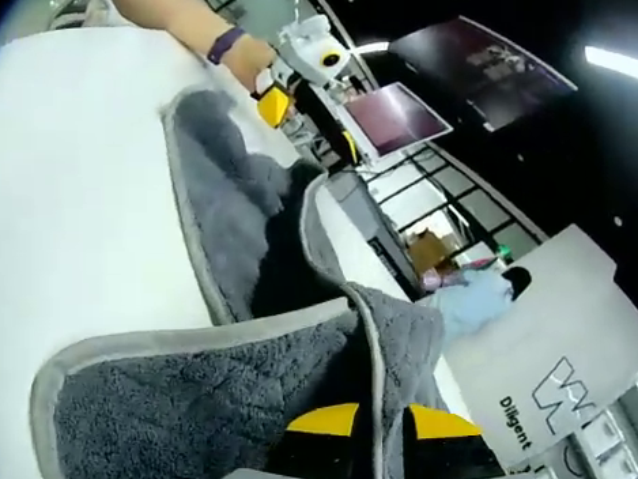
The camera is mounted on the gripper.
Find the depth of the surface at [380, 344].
That's 4.6 inches.
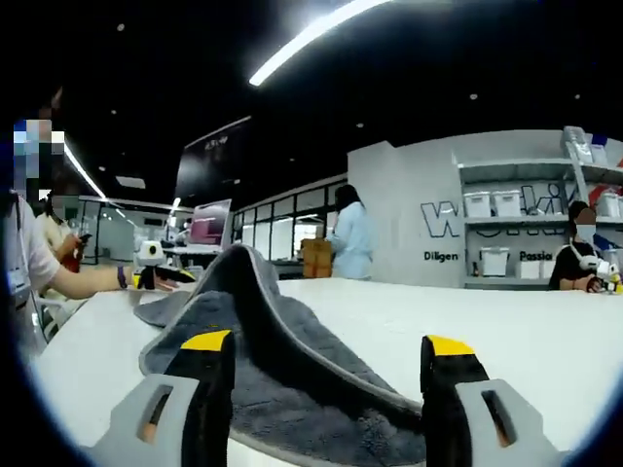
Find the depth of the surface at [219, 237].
That's 33.8 inches.
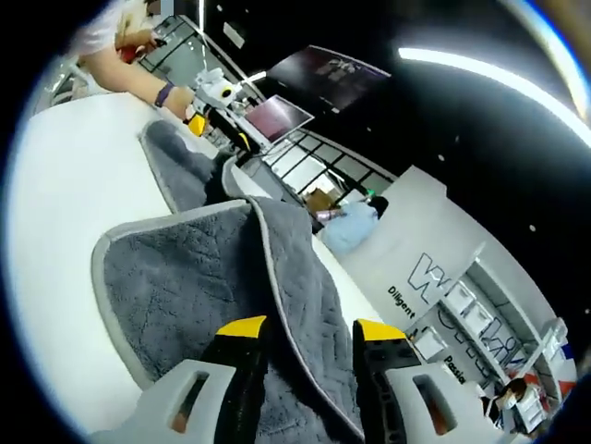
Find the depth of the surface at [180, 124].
That's 15.3 inches.
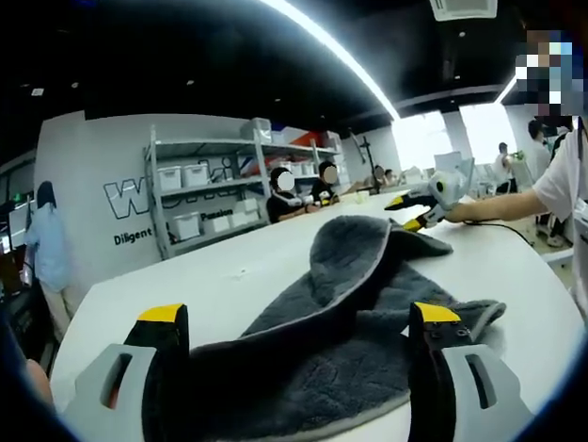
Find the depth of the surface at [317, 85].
That's 115.6 inches.
